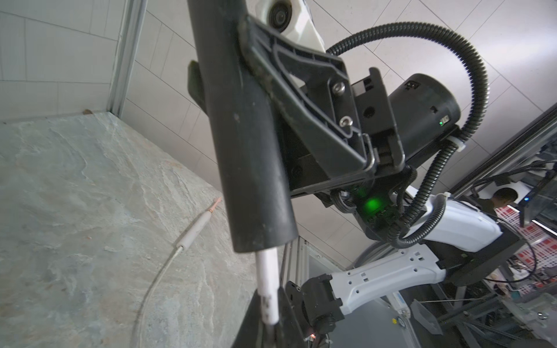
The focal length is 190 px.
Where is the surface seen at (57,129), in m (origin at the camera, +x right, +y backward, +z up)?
(-0.505, -0.460, 0.120)

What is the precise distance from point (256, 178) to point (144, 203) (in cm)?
47.5

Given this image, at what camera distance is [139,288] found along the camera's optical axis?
1.100 ft

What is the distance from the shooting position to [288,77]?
82 millimetres

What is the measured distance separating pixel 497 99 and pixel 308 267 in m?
0.648

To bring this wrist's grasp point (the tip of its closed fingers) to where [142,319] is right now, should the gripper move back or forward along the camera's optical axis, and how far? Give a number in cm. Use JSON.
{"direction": "forward", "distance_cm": 21.5}

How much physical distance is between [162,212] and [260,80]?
47.1cm

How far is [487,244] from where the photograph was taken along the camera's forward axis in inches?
11.44

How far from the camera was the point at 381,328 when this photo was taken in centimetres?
61.4

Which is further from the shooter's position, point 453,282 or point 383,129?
point 453,282

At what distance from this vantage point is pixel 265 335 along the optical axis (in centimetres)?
6.7

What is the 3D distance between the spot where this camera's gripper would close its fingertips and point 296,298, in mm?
419

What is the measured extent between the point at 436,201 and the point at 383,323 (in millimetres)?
565

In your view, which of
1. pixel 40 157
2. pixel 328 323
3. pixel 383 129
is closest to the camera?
pixel 383 129

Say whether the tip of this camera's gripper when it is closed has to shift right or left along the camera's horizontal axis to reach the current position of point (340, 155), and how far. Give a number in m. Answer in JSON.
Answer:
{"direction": "right", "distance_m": 0.036}

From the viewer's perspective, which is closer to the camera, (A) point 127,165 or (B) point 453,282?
(B) point 453,282

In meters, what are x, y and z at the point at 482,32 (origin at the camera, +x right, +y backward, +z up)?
(0.482, -0.444, 0.321)

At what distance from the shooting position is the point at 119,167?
484mm

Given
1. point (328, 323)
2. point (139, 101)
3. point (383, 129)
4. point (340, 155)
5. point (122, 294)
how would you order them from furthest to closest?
point (139, 101) → point (328, 323) → point (122, 294) → point (383, 129) → point (340, 155)

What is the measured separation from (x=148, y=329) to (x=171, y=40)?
63.5 centimetres

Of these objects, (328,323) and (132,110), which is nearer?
(328,323)

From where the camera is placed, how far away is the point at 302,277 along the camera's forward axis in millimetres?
575

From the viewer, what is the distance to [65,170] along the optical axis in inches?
15.87

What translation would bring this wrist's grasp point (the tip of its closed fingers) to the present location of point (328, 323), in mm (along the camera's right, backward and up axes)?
(108, -268, -196)

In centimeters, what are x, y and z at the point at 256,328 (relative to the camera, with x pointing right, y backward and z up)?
(-0.5, -6.7, -4.7)

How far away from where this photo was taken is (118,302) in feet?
1.007

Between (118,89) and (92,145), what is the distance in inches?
8.32
